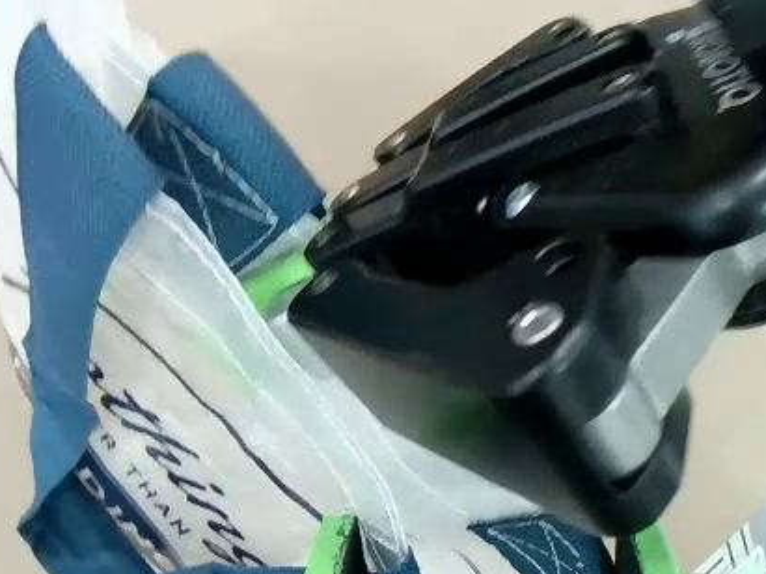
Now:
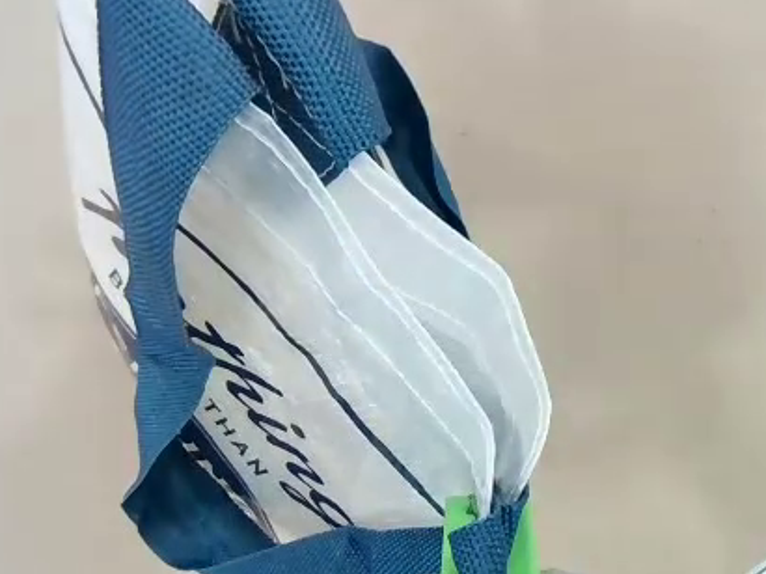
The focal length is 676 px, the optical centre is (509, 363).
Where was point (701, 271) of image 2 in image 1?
hidden
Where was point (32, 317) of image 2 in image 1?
out of view
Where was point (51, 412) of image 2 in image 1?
out of view
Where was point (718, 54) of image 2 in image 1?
hidden
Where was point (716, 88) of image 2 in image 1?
hidden
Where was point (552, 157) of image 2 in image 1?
hidden
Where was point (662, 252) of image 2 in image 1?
hidden
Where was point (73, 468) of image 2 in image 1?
[2, 544]
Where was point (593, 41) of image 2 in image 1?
hidden
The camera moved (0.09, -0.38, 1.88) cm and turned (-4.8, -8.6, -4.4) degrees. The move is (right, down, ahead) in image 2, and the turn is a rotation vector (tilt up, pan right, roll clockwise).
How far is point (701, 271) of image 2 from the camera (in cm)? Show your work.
Same point in image 1: hidden, so can't triangulate
Estimated depth ≈ 46.5 cm
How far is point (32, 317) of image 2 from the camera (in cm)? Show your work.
Same point in image 1: out of view, so can't triangulate
Estimated depth ≈ 30.0 cm
